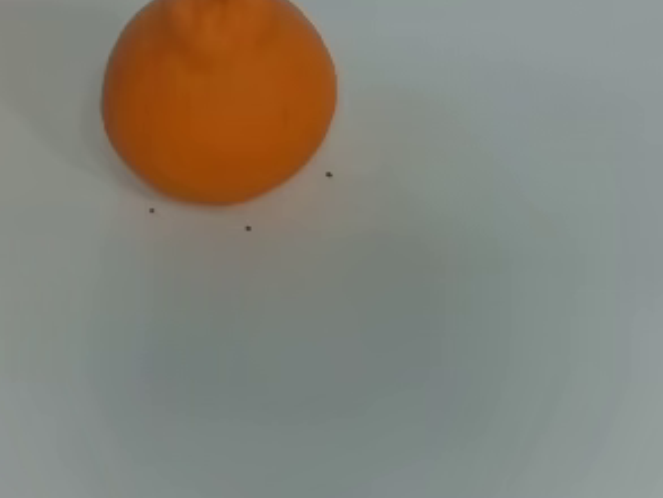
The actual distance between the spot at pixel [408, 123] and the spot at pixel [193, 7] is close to 113 millimetres.
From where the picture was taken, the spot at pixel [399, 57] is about 556 millimetres away.
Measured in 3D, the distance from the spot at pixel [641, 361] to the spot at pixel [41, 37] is 272 millimetres.
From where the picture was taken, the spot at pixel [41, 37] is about 561 millimetres away.
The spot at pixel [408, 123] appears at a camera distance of 532 millimetres.
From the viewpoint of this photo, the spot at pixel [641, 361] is 464 millimetres away.
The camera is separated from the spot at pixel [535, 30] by 570 millimetres.
